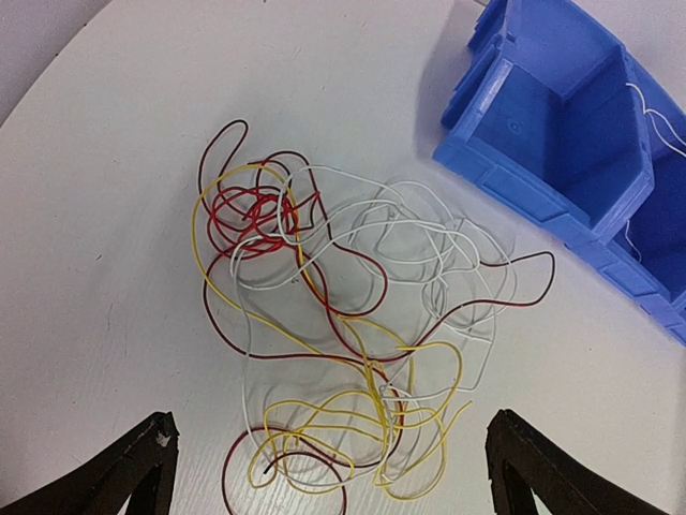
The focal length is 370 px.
How far is the surface at [95, 205] from where the picture was taken? Use inches. A rough figure will do. 9 in
Where along the depth axis is the surface at [604, 486], counting from the camera? Use inches. A rough figure will do. 2 in
Give me the depth of the surface at [206, 341]. Use inches. A rough figure will do. 8 in
Tell me how far it is between the surface at [206, 341] and the surface at [604, 486]. Use inches. A rough figure will do. 8 in
Estimate how far the surface at [206, 449] lies from the surface at [109, 78] in the physical scene. Use inches. A rough figure will do. 12 in
Calculate the distance from the surface at [467, 379] to the surface at [384, 320]. Use inches. A rough figure will do. 3 in
I need to know if the surface at [206, 449] is closer than 20 in to the camera. yes
What's the depth to the surface at [384, 320]? Use inches. A rough figure will do. 10 in
